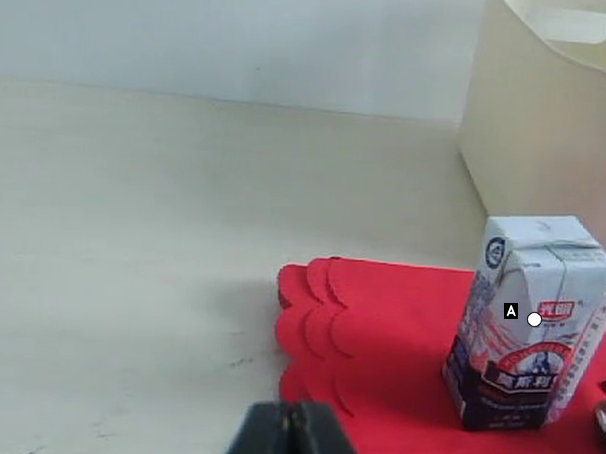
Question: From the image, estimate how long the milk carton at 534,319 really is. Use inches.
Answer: roughly 4.2 in

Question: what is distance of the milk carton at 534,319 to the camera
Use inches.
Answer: roughly 11.9 in

